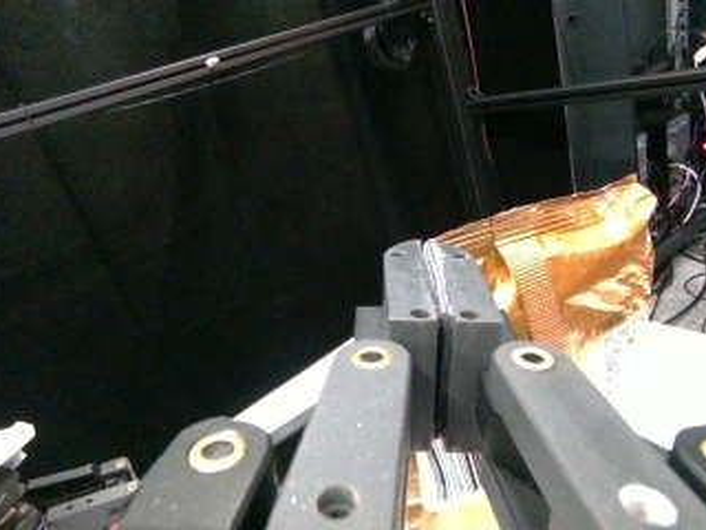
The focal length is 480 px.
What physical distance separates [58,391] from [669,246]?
1.854 meters

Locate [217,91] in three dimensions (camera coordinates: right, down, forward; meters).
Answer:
(-0.313, -0.403, 1.133)

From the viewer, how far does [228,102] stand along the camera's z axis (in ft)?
3.778

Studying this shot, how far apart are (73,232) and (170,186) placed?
0.725ft

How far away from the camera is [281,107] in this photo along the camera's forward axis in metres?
1.216

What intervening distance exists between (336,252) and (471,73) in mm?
620

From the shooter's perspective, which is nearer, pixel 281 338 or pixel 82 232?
pixel 82 232

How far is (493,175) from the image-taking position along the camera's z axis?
55.47 inches

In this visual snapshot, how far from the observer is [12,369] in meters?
1.047

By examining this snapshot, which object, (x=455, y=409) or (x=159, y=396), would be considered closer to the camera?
(x=455, y=409)

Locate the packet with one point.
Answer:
(576, 266)

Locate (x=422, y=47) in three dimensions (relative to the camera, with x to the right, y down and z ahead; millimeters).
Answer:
(197, -612, 1336)

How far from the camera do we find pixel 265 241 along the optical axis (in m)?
1.265

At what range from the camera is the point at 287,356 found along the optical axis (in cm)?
135.3

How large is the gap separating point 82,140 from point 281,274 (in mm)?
542

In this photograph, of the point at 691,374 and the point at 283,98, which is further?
the point at 283,98

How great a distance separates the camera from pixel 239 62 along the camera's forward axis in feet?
3.376

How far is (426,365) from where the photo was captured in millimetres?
84
